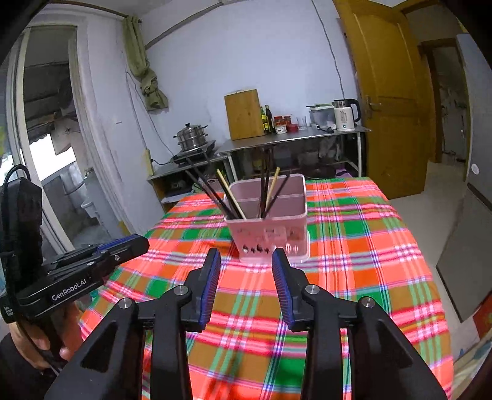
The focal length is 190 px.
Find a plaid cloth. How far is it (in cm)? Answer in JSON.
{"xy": [246, 354], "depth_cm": 21.2}
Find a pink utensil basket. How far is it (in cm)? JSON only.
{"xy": [284, 228], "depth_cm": 31.5}
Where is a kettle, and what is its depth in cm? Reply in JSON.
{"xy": [346, 121], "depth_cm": 111.9}
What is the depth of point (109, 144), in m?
1.081
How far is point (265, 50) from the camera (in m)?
1.285
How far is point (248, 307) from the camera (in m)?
0.288
